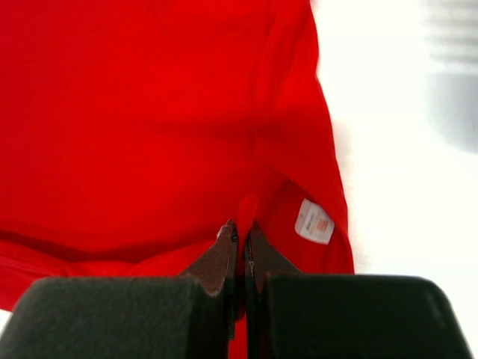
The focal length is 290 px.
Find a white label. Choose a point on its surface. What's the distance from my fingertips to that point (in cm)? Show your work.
Where the fingertips would meet: pixel (238, 227), depth ≈ 14.9 cm
White label: pixel (314, 222), depth ≈ 20.3 cm
Ahead = object depth - fingertip depth = 20.3 - 14.9 = 5.4 cm
Right of the fingertips ≈ 5.1 cm
Down from the fingertips ≈ 0.5 cm
Total distance = √(ahead² + right² + down²) = √(5.4² + 5.1² + 0.5²) = 7.4 cm
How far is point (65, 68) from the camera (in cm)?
27.2
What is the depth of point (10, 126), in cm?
29.1
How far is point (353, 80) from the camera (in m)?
0.199
